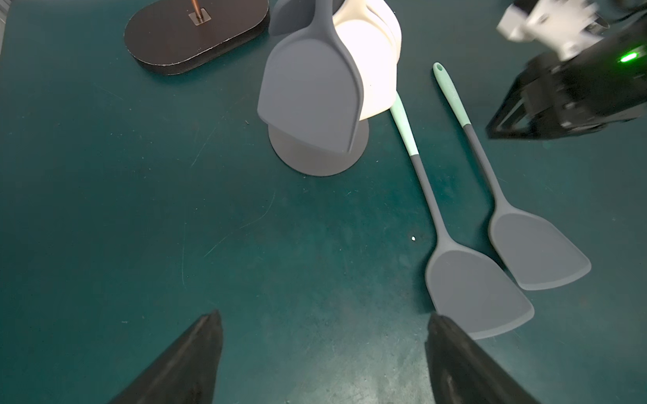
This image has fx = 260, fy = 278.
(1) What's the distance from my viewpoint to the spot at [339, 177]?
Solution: Approximately 0.340m
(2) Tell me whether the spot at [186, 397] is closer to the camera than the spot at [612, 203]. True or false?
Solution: True
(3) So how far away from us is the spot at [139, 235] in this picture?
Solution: Approximately 0.305m
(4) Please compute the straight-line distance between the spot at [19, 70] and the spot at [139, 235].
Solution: Approximately 0.300m
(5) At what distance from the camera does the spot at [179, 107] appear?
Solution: Approximately 0.353m
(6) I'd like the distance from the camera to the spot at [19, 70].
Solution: Approximately 0.354m
